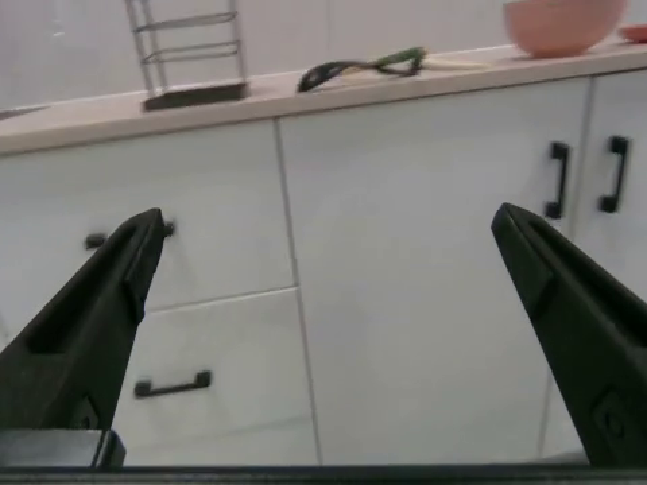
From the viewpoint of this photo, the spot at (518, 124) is 56.2 cm away.
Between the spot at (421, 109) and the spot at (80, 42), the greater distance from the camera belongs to the spot at (80, 42).
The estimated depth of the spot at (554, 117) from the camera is 57.1 cm.
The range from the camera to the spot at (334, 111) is 50.6 cm.
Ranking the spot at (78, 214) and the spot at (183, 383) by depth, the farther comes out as the spot at (183, 383).
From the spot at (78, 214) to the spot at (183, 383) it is 26.6 cm.
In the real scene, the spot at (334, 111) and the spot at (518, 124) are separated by 23.5 cm, point to point.
